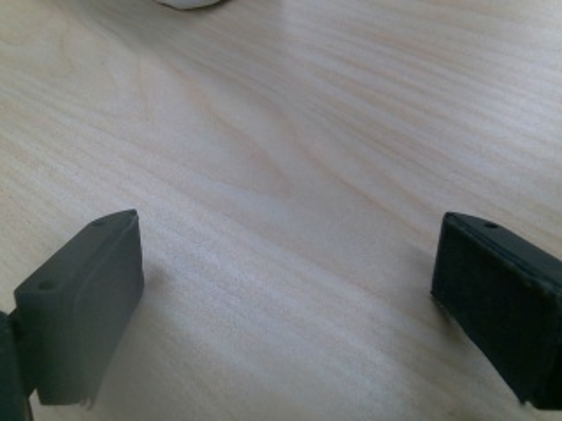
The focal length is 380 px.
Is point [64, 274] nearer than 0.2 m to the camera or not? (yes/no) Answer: Yes.
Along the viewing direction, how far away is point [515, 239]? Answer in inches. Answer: I'd say 3.0 in.
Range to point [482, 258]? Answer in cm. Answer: Depth: 7.5 cm.
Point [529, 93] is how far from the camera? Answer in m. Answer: I'd say 0.144 m.
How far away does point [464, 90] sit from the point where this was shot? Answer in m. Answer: Point [464, 90] sits about 0.144 m away.
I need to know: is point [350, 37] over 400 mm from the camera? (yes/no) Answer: No.
